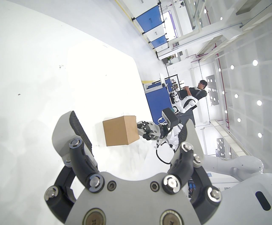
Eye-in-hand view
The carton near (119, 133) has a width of 10.6 cm.
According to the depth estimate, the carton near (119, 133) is 29.9 cm from the camera.
